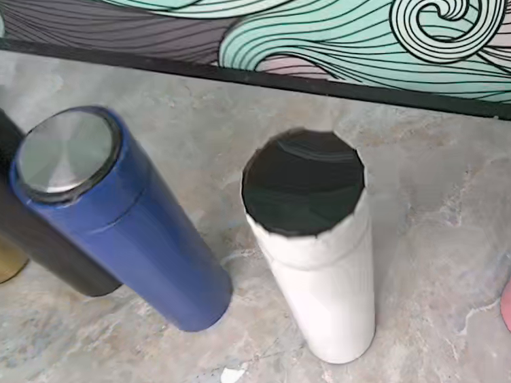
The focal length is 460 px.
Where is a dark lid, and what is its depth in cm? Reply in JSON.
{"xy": [302, 178], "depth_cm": 21.9}
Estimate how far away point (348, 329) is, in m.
0.324
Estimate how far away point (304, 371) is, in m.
0.398
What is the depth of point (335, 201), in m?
0.212
